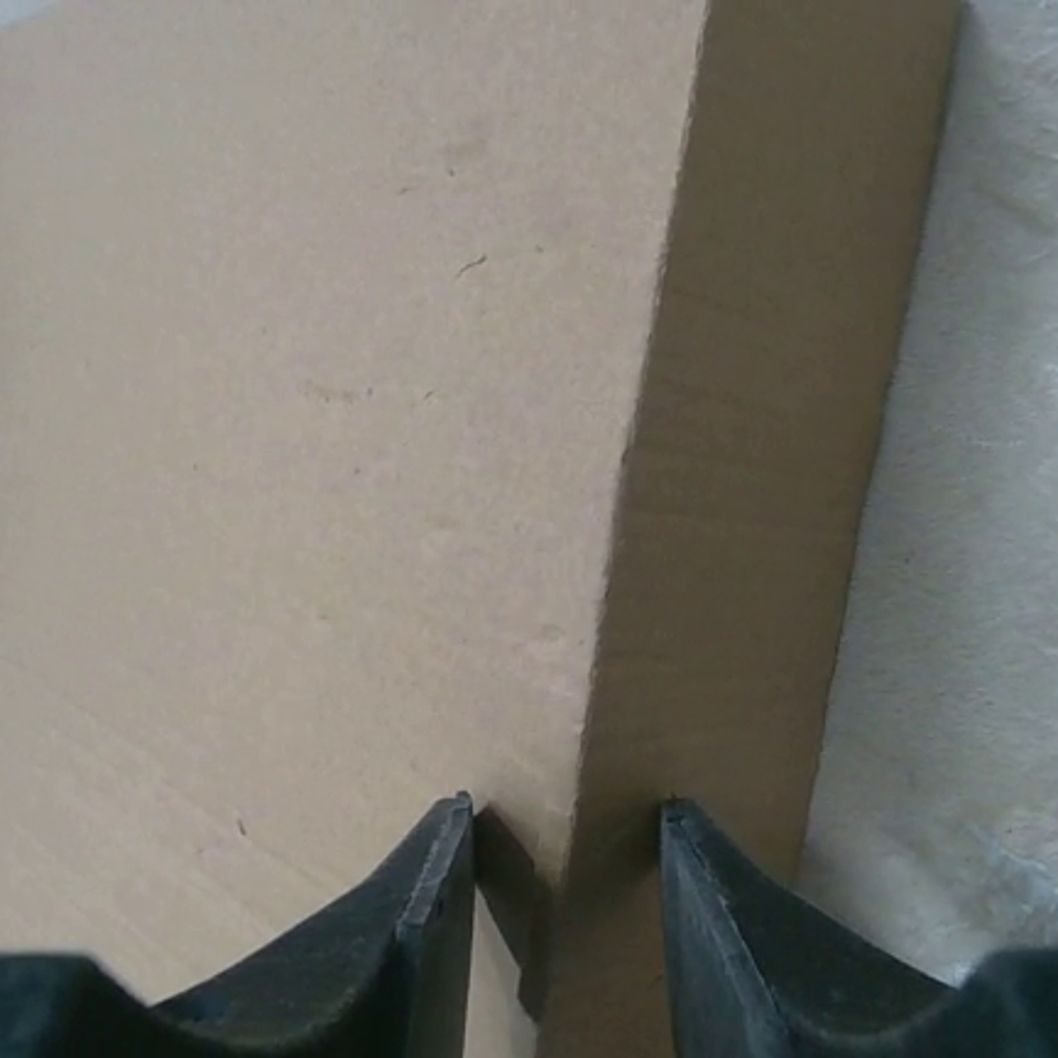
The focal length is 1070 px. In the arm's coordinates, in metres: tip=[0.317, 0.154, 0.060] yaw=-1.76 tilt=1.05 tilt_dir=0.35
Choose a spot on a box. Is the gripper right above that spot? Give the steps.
Box: at (432, 282)
Spot straight below the gripper: (572, 790)
Offset right in the image ≈ -0.018 m
Offset up in the image ≈ 0.072 m
Image right, in the arm's axes = (cos(yaw), sin(yaw)) = (cos(-1.76), sin(-1.76)) = (-0.188, -0.982)
Image up, in the arm's axes = (-sin(yaw), cos(yaw)) = (0.982, -0.188)
Move = offset right × image right + offset up × image up = -0.018 × (-0.188, -0.982) + 0.072 × (0.982, -0.188) = (0.074, 0.004) m
New position = tip + move = (0.317, 0.154) + (0.074, 0.004) = (0.391, 0.158) m
Length of the move = √(0.074² + 0.004²) = 0.074 m
Lined up (within 0.02 m)? 0.074 ≥ 0.02, so no
